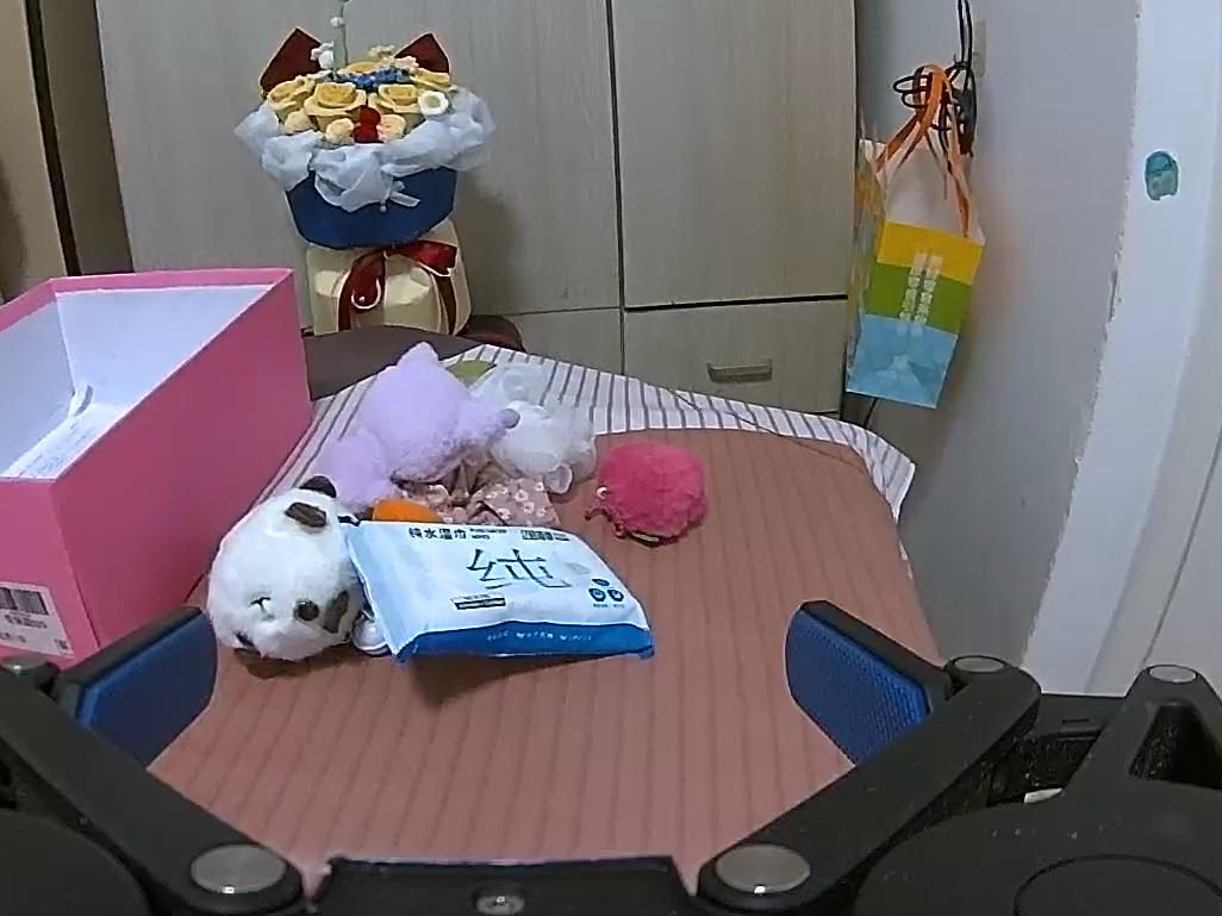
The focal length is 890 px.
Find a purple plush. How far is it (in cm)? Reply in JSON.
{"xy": [410, 424], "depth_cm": 44.7}
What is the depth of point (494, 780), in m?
0.318
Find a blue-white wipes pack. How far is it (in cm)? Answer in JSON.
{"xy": [499, 585], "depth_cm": 36.4}
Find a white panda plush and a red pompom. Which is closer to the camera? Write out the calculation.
White panda plush: at (279, 585), depth ≈ 35.2 cm
Red pompom: at (654, 490), depth ≈ 44.9 cm
Compare the depths: 35.2 < 44.9
Closer to the camera: white panda plush
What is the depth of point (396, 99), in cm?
91.3
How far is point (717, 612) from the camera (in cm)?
40.5
